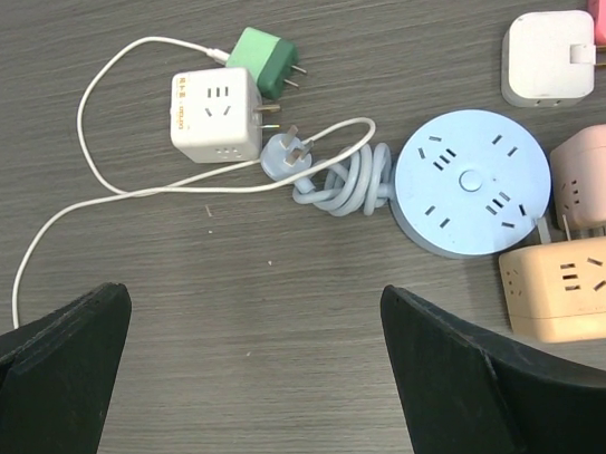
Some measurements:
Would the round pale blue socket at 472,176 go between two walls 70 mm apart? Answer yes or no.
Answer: No.
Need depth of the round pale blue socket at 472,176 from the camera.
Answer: Maybe 29.1 cm.
